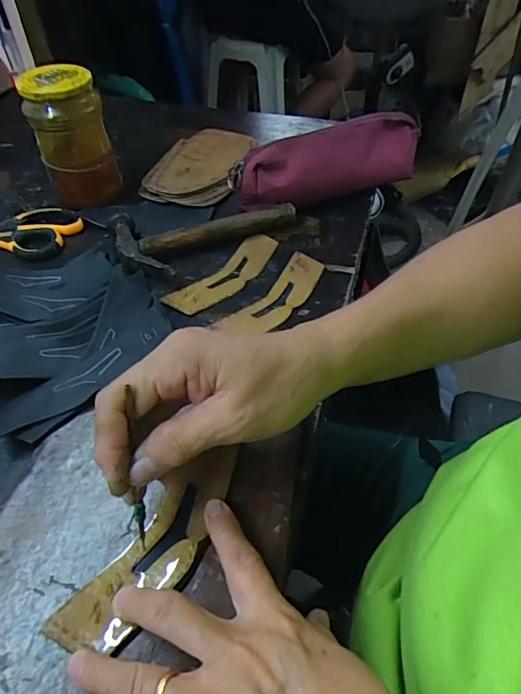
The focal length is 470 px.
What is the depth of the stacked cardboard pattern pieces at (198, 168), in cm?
59.5
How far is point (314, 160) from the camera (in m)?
0.505
